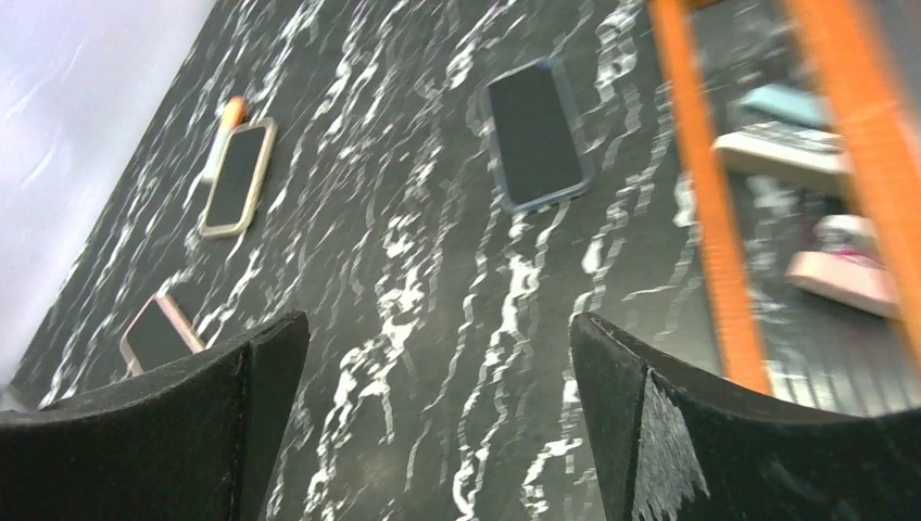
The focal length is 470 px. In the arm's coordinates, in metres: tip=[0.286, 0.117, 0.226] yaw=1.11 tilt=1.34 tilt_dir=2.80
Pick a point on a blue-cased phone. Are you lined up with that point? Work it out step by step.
Blue-cased phone: pixel (534, 132)
Spot straight below the gripper: (584, 408)
Error right in the image ≈ -0.010 m
Error up in the image ≈ 0.232 m
Image right, in the arm's axes = (cos(yaw), sin(yaw)) = (cos(1.11), sin(1.11)) = (0.445, 0.896)
Image up, in the arm's axes = (-sin(yaw), cos(yaw)) = (-0.896, 0.445)
Move = error right · image right + error up · image up = -0.010 · (0.445, 0.896) + 0.232 · (-0.896, 0.445) = (-0.212, 0.094) m
Target = tip + move = (0.286, 0.117) + (-0.212, 0.094) = (0.074, 0.211) m
Length of the move = √((-0.212)² + 0.094²) = 0.232 m
Lined up (within 0.02 m)? 0.232 ≥ 0.02, so no
